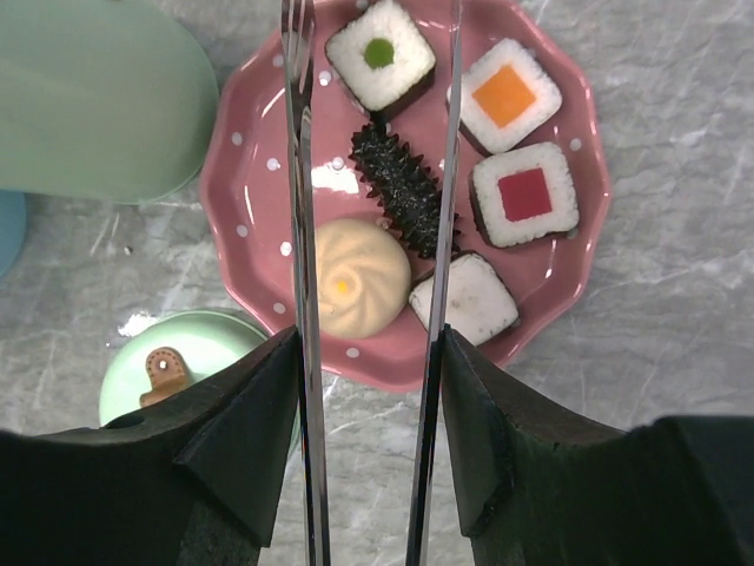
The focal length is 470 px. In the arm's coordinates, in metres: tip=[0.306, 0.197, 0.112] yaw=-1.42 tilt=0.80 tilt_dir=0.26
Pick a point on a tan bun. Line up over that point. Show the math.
Tan bun: pixel (359, 278)
Going straight down, the gripper lands at: (392, 308)
Offset right in the image ≈ -0.014 m
Offset up in the image ≈ 0.014 m
Image right, in the arm's axes = (cos(yaw), sin(yaw)) = (cos(-1.42), sin(-1.42)) = (0.150, -0.989)
Image up, in the arm's axes = (-sin(yaw), cos(yaw)) = (0.989, 0.150)
Move = offset right × image right + offset up × image up = -0.014 × (0.150, -0.989) + 0.014 × (0.989, 0.150) = (0.012, 0.016) m
Goal = tip + move = (0.306, 0.197) + (0.012, 0.016) = (0.318, 0.213) m
Length of the move = √(0.012² + 0.016²) = 0.02000 m
Lined up before the move (within 0.02 m)? 0.02000 ≥ 0.02, so no
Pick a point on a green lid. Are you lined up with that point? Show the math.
Green lid: pixel (177, 360)
Going straight down, the gripper lands at: (392, 308)
Offset right in the image ≈ -0.113 m
Offset up in the image ≈ -0.029 m
Image right, in the arm's axes = (cos(yaw), sin(yaw)) = (cos(-1.42), sin(-1.42)) = (0.150, -0.989)
Image up, in the arm's axes = (-sin(yaw), cos(yaw)) = (0.989, 0.150)
Move = offset right × image right + offset up × image up = -0.113 × (0.150, -0.989) + (-0.029) × (0.989, 0.150) = (-0.046, 0.107) m
Goal = tip + move = (0.306, 0.197) + (-0.046, 0.107) = (0.260, 0.304) m
Length of the move = √((-0.046)² + 0.107²) = 0.116 m
Lined up (within 0.02 m)? 0.116 ≥ 0.02, so no
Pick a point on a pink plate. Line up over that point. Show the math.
Pink plate: pixel (253, 177)
Going straight down, the gripper lands at: (392, 308)
Offset right in the image ≈ -0.076 m
Offset up in the image ≈ 0.065 m
Image right, in the arm's axes = (cos(yaw), sin(yaw)) = (cos(-1.42), sin(-1.42)) = (0.150, -0.989)
Image up, in the arm's axes = (-sin(yaw), cos(yaw)) = (0.989, 0.150)
Move = offset right × image right + offset up × image up = -0.076 × (0.150, -0.989) + 0.065 × (0.989, 0.150) = (0.053, 0.085) m
Goal = tip + move = (0.306, 0.197) + (0.053, 0.085) = (0.359, 0.282) m
Length of the move = √(0.053² + 0.085²) = 0.100 m
Lined up before the move (within 0.02 m)? 0.100 ≥ 0.02, so no
